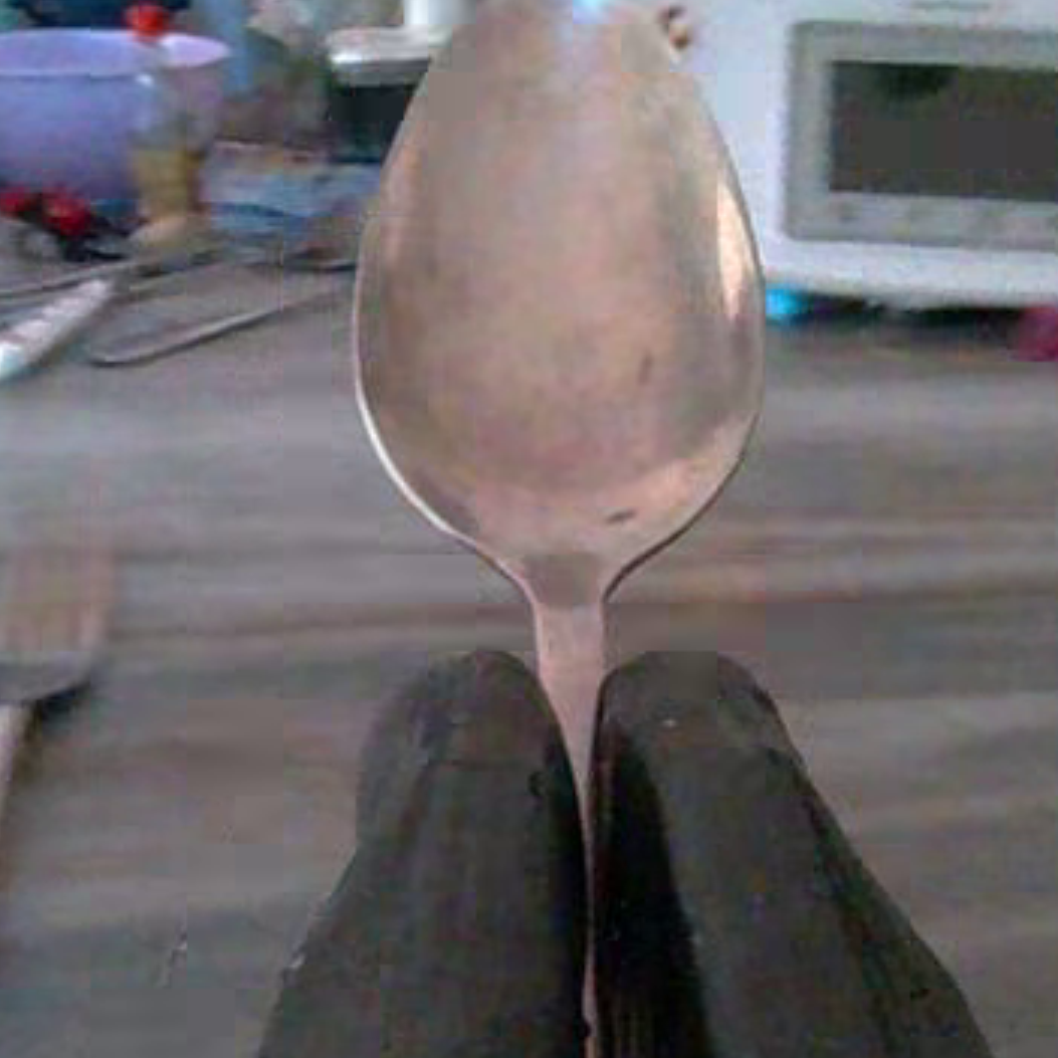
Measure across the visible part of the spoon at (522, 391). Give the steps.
Real size ≈ 4.3 cm
Edge pixels: (360, 391), (761, 391)
Size in the image = 761 − 360 = 401 px
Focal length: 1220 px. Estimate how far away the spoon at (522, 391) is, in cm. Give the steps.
Distance = focal length × real size ÷ size in the image = 1220 × 4.3 ÷ 401 = 13.1 cm
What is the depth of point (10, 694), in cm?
23.0
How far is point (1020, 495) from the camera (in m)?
0.331
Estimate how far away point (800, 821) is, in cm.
7.2
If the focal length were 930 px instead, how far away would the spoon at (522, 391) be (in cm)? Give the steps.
Distance = focal length × real size ÷ size in the image = 930 × 4.3 ÷ 401 = 10.0 cm
